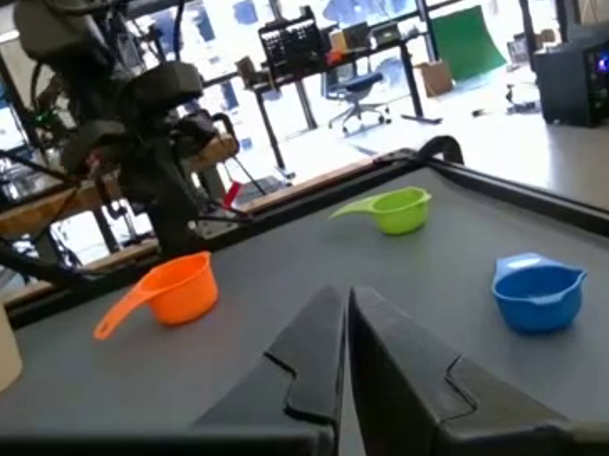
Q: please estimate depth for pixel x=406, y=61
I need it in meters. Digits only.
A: 4.103
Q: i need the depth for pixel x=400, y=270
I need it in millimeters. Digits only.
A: 519
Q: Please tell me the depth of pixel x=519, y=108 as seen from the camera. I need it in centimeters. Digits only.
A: 378.1
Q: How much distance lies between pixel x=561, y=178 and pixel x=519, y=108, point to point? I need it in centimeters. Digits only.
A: 138.5
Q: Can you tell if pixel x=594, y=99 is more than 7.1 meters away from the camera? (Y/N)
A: N
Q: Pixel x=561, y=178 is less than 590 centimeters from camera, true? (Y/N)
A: Y
